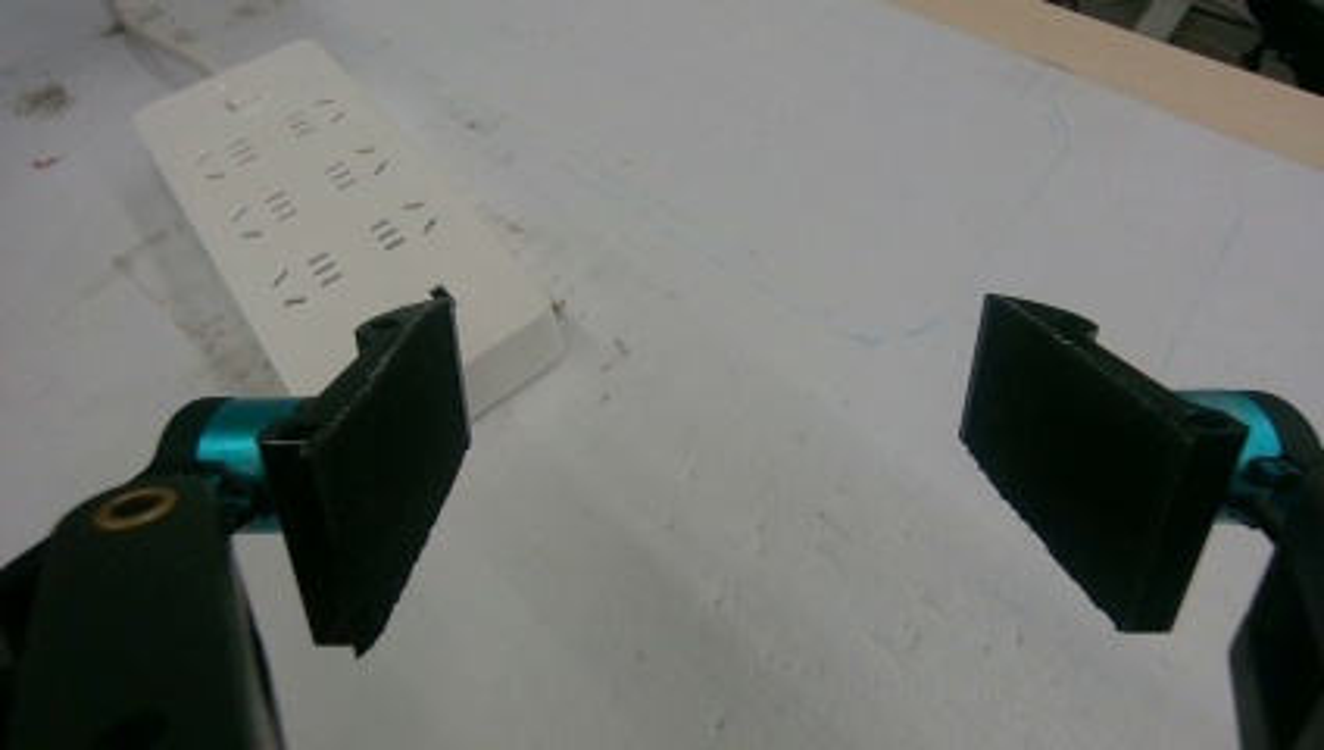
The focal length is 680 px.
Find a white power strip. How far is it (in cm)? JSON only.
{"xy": [338, 226], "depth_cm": 25.3}
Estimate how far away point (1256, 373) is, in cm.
23.6
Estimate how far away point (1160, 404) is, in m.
0.075
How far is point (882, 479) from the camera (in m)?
0.221
